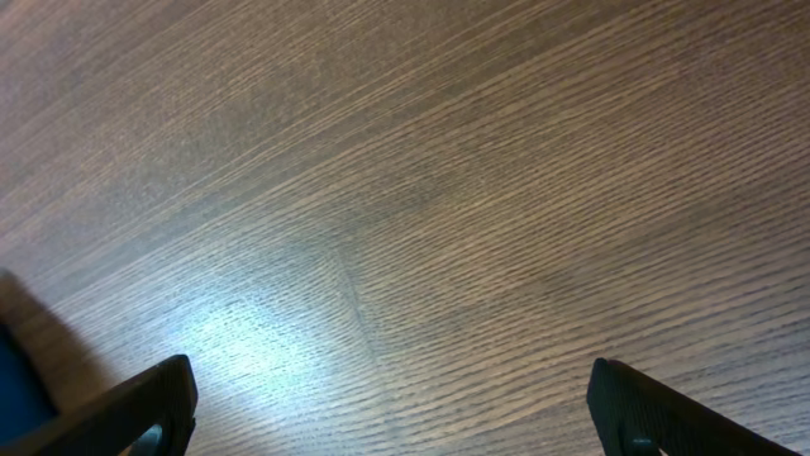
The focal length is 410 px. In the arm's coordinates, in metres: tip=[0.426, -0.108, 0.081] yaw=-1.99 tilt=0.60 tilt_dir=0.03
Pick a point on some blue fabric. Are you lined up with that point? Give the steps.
Blue fabric: pixel (27, 405)
Going straight down, the gripper lands at: (459, 327)
Error right in the image ~ -0.264 m
Error up in the image ~ -0.059 m
Image right, in the arm's axes = (cos(yaw), sin(yaw)) = (cos(-1.99), sin(-1.99)) = (-0.407, -0.913)
Image up, in the arm's axes = (-sin(yaw), cos(yaw)) = (0.913, -0.407)
Move = error right * image right + error up * image up = -0.264 * (-0.407, -0.913) + (-0.059) * (0.913, -0.407) = (0.054, 0.265) m
New position = tip + move = (0.426, -0.108) + (0.054, 0.265) = (0.480, 0.157) m
Length of the move = sqrt(0.054**2 + 0.265**2) = 0.270 m
Lined up (within 0.02 m)? 0.270 >= 0.02, so no
